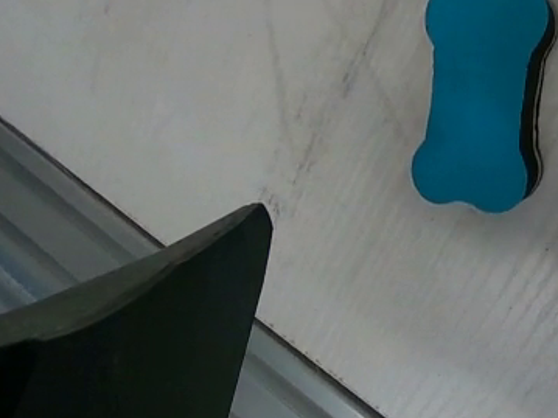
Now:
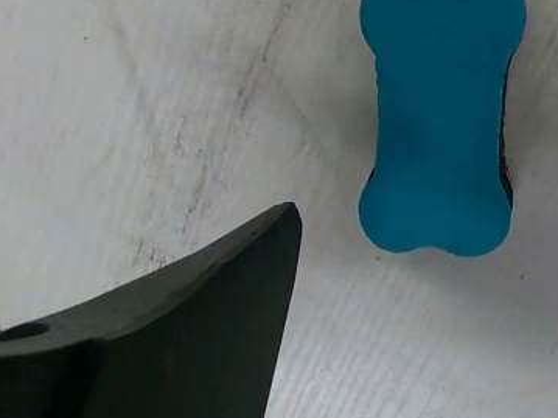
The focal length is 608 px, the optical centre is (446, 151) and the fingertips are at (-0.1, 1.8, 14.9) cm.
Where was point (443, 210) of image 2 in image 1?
[474, 171]
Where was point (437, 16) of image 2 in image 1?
[479, 17]
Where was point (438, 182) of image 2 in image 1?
[471, 148]
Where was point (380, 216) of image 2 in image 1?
[426, 174]
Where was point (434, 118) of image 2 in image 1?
[471, 97]
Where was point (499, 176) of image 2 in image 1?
[520, 147]
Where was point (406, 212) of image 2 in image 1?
[446, 172]
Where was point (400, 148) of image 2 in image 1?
[445, 121]
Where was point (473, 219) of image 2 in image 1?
[497, 181]
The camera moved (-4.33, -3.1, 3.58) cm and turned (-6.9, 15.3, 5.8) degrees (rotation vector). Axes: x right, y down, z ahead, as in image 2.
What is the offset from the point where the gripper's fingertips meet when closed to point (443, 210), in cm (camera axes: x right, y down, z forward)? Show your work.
Match in image 1: (474, 171)
Lens distortion: small
Without the rotation = (474, 171) rotated by (6.9, -15.3, -5.8) degrees = (307, 102)
Disparity in x = 307 - 443 = -136 px
Pixels from centre = 307 - 446 = -139 px
Depth = (focal length * move right - pixels from centre * move ahead) / disparity = (608 * (-4.33) - (-139) * 3.58) / (-136) = (-2632.64 - (-497.62)) / (-136) = -2135.02 / (-136) = 15.7 cm
Right of the camera = (x - centre x) * depth / focal length = (443 - 446) * 15.7 / 608 = -0.1 cm
Down from the camera = (y - centre y) * depth / focal length = (210 - 151) * 15.7 / 608 = 1.5 cm
Offset = (right, down, depth) - fingertips = (-0.1, 1.5, 15.7) - (-0.1, 1.8, 14.9) = (0.0, -0.3, 0.8) cm
Between the fingers? maybe
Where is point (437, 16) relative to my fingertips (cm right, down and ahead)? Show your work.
Match in image 1: (479, 17)
Lens distortion: small
Without the rotation = (479, 17) rotated by (6.9, -15.3, -5.8) degrees = (294, -61)
Disparity in x = 294 - 437 = -143 px
Pixels from centre = 294 - 446 = -152 px
Depth = (focal length * move right - pixels from centre * move ahead) / disparity = (608 * (-4.33) - (-152) * 3.58) / (-143) = (-2632.64 - (-544.16)) / (-143) = -2088.48 / (-143) = 14.6 cm
Right of the camera = (x - centre x) * depth / focal length = (437 - 446) * 14.6 / 608 = -0.2 cm
Down from the camera = (y - centre y) * depth / focal length = (16 - 151) * 14.6 / 608 = -3.2 cm
Offset = (right, down, depth) - fingertips = (-0.2, -3.2, 14.6) - (-0.1, 1.8, 14.9) = (-0.1, -5.0, -0.3) cm
Between the fingers? no
